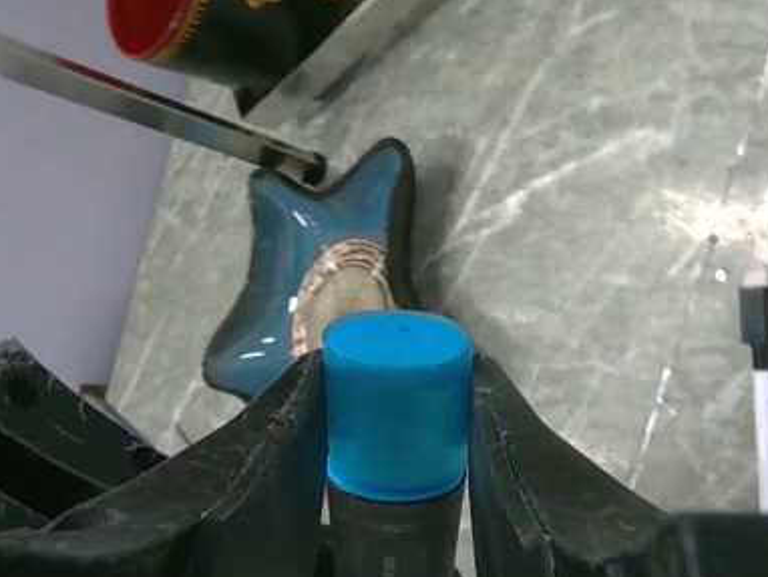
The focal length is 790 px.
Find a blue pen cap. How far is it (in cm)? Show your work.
Pixel: (399, 364)
Edge pixels: (398, 312), (398, 501)
Apparent size = 501 - 312 = 189 px
Actual size ≈ 3.5 cm
Distance from the camera = focal length · actual size / apparent size = 790 · 3.5 / 189 = 14.6 cm
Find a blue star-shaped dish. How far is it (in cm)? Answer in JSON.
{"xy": [332, 248], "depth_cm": 50.1}
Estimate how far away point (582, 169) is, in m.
0.394
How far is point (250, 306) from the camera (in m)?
0.522
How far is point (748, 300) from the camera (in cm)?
31.5
